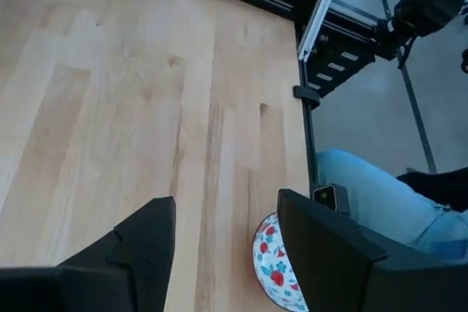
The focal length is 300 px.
If I'm the end effector, what's the offset to the floral bowl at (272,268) from my fingertips?
Estimate: 9.1 cm right, 23.2 cm down and 22.4 cm forward.
